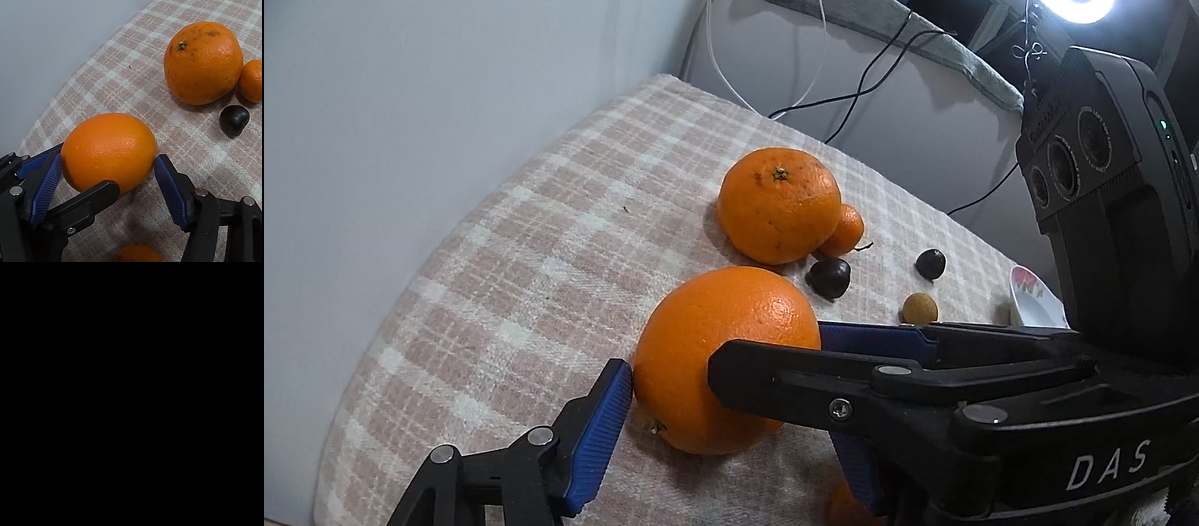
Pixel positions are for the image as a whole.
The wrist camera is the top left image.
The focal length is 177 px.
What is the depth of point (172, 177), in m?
0.085
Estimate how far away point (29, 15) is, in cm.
17.9
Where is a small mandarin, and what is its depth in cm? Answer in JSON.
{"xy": [256, 80], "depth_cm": 9.6}
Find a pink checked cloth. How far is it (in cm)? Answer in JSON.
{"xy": [211, 164], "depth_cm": 11.3}
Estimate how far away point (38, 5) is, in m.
0.177
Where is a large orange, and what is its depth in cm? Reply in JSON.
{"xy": [108, 151], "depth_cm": 10.4}
